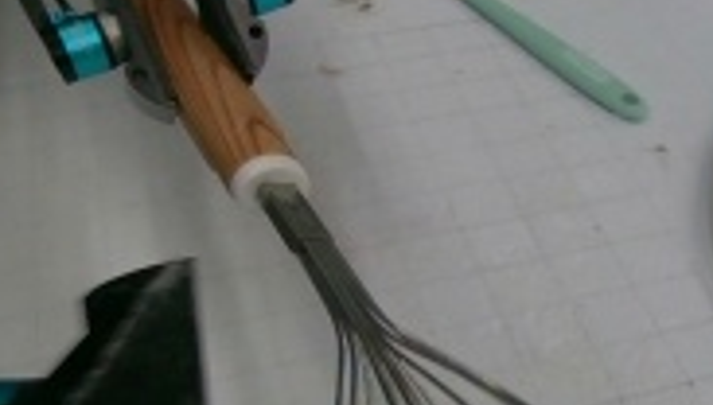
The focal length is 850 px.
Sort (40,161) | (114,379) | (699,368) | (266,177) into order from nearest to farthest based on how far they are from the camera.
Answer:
1. (114,379)
2. (266,177)
3. (699,368)
4. (40,161)

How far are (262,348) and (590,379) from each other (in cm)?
10.1

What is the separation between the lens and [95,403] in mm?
73

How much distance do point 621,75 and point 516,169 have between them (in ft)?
0.253

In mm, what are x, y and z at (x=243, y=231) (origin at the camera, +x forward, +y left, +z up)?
(297, 39, -11)

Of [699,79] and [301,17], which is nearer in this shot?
[699,79]

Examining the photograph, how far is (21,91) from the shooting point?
13.87 inches

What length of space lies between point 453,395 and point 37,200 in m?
0.165

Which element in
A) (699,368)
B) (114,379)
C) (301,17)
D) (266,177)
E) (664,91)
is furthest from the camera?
(301,17)

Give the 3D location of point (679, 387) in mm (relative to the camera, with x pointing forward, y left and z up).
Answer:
(250, -99, -57)

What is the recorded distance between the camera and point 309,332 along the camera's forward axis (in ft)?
0.873

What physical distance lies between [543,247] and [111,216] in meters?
0.151

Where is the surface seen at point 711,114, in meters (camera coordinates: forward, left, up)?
(0.339, -0.144, 0.035)

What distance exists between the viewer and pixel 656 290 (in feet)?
0.908

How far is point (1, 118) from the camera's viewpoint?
34.1cm

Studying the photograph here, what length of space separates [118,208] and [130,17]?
10.0cm

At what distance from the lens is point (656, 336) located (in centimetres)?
26.3

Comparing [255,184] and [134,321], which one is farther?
[255,184]

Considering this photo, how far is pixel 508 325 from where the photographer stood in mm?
267

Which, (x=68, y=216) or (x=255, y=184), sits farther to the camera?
(x=68, y=216)

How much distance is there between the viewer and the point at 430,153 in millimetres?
323

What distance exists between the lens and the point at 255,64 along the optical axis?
0.742ft

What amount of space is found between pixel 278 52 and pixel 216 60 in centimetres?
14.5
